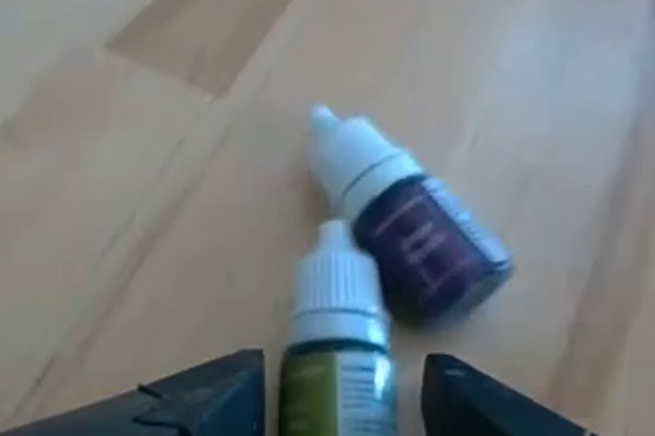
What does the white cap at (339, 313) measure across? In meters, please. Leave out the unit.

0.014

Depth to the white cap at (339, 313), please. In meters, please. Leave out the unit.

0.104

